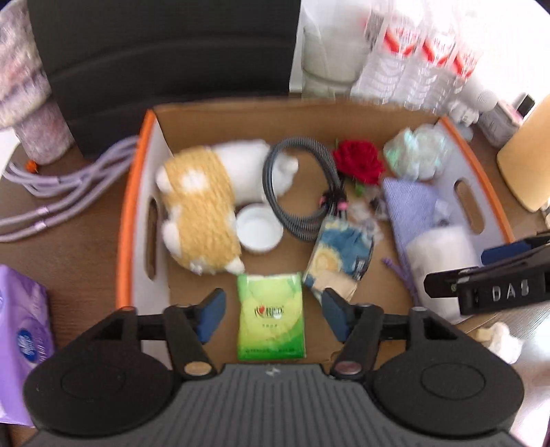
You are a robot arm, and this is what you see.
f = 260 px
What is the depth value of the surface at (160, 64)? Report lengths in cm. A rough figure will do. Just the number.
18
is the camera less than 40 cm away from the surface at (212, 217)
Yes
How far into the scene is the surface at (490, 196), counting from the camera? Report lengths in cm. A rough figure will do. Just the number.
20
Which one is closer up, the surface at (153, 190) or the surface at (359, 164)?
surface at (153, 190)
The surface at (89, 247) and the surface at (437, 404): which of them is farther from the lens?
surface at (89, 247)
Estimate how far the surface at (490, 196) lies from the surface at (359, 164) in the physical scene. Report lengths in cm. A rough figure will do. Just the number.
15
